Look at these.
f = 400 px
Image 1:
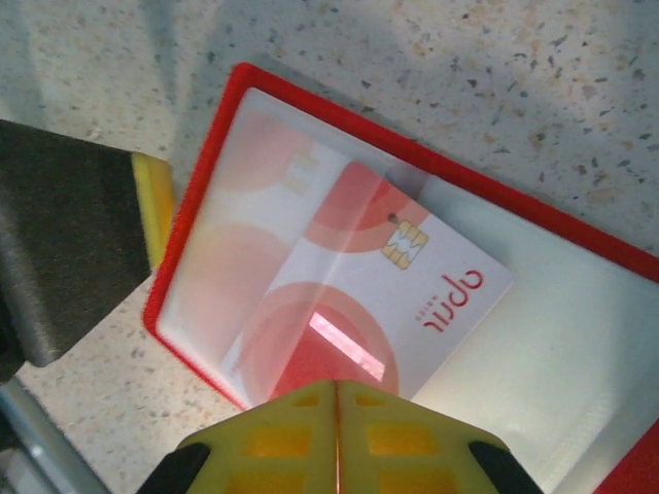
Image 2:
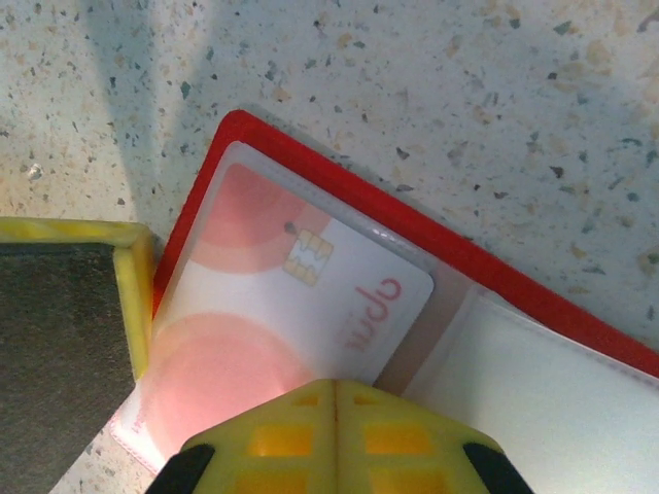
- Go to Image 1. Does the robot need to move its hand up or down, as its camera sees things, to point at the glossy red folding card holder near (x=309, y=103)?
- up
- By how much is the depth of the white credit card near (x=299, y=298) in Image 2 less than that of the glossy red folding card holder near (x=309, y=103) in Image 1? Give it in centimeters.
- 2.9 cm
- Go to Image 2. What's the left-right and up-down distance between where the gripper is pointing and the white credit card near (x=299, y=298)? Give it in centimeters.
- left 0.9 cm; up 1.8 cm
